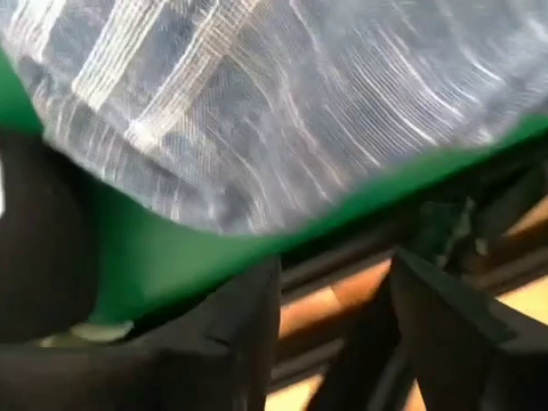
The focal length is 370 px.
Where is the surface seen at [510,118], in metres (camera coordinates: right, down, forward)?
(0.051, -0.019, 0.075)

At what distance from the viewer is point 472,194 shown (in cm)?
15.4

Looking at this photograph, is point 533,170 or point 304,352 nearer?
point 533,170

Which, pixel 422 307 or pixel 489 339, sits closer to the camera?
pixel 489 339

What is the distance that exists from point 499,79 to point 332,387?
10.2 cm

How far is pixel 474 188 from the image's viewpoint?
0.156 m

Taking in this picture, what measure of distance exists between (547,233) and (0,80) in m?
0.258

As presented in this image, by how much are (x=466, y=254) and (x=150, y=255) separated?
14.3 cm

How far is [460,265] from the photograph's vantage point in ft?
0.438

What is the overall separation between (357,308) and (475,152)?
103 millimetres

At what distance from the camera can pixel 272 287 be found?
0.086 meters

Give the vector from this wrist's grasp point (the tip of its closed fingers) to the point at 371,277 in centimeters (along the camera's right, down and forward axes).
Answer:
(3.1, 1.9, 8.2)

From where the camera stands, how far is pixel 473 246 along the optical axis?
139 mm

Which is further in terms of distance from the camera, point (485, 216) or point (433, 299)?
point (485, 216)

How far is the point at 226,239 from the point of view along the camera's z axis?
18.3 centimetres

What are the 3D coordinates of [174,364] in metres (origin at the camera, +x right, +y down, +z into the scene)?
(-0.010, 0.016, 0.037)

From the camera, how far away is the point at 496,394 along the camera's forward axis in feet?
0.192

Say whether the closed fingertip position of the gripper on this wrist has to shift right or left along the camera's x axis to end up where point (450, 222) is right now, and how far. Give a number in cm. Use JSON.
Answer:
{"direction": "right", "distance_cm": 5.2}

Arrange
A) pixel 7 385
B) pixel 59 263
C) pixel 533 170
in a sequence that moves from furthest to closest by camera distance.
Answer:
pixel 533 170, pixel 59 263, pixel 7 385

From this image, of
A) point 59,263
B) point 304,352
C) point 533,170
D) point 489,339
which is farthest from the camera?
point 304,352

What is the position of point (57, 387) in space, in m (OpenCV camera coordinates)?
(-0.020, 0.017, 0.036)

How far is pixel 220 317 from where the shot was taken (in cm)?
6.5

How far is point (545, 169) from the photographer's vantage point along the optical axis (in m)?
0.151

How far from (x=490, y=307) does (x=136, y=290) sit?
17.2 cm

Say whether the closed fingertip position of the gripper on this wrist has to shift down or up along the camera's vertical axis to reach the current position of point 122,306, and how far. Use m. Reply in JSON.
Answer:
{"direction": "down", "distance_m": 0.034}

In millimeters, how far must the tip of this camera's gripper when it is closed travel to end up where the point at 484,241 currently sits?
72

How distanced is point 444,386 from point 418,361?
0.043ft
